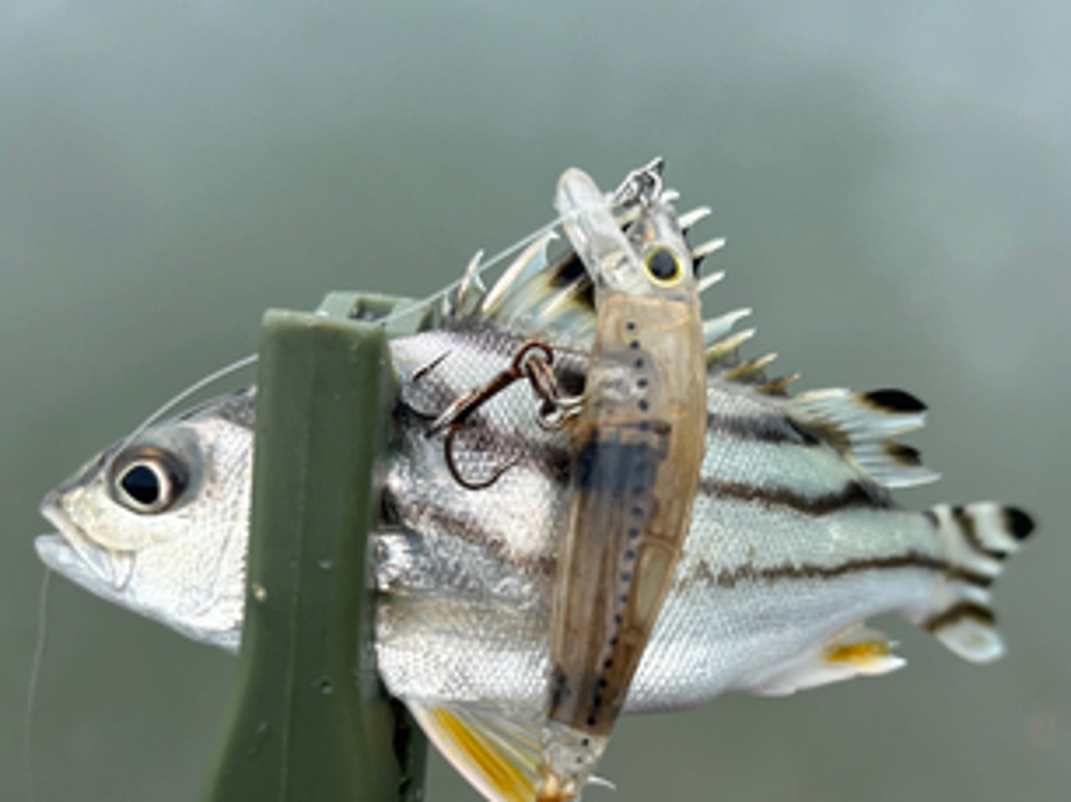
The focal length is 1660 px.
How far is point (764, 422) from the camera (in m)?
0.217
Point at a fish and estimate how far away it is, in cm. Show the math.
Position in the image: (505, 541)
Endpoints: (43, 513), (1023, 541)
Size in the image = sqrt((1023 - 43)**2 + (541 - 513)**2) = 980 px
True size ~ 12.0 cm
Distance from the camera = focal length * true size / size in the image = 1660 * 12.0 / 980 = 20.3 cm
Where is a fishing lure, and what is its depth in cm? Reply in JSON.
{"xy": [610, 492], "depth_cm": 19.0}
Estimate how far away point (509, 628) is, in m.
0.201
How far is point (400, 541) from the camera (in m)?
0.196
